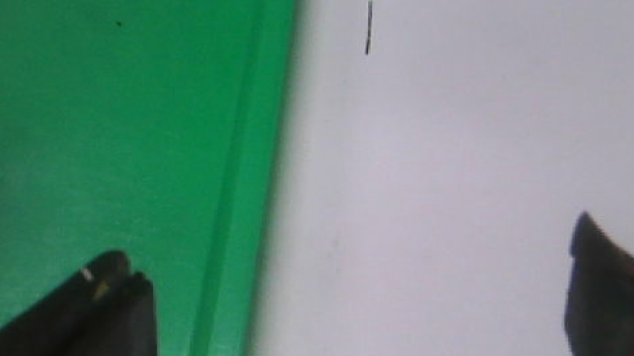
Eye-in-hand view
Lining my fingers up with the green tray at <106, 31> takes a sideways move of 133 millimeters left.
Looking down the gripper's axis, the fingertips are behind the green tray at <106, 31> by 255 millimeters.
